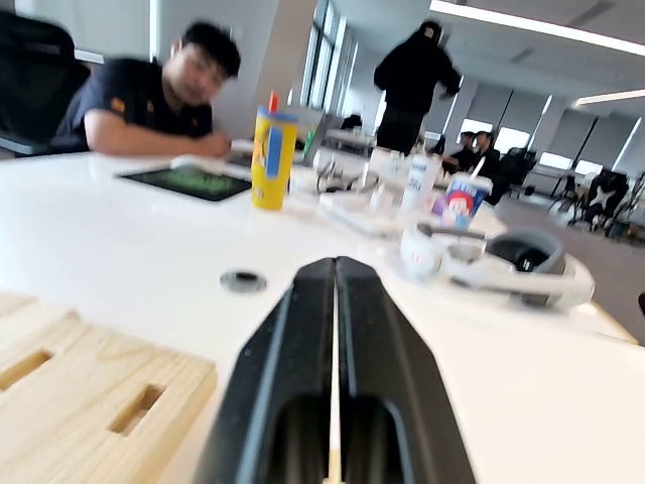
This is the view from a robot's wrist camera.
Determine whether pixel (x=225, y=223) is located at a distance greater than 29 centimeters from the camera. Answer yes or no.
Yes.

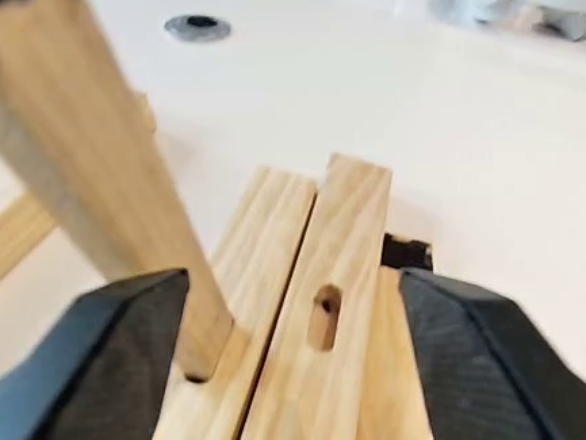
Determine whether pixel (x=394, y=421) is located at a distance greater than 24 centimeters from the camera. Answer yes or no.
No.

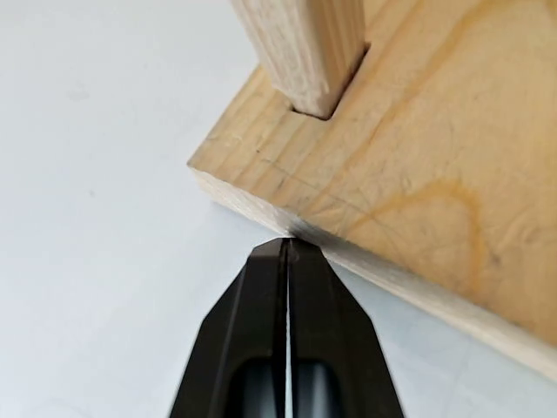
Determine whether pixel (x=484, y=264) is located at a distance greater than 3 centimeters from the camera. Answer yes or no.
Yes.

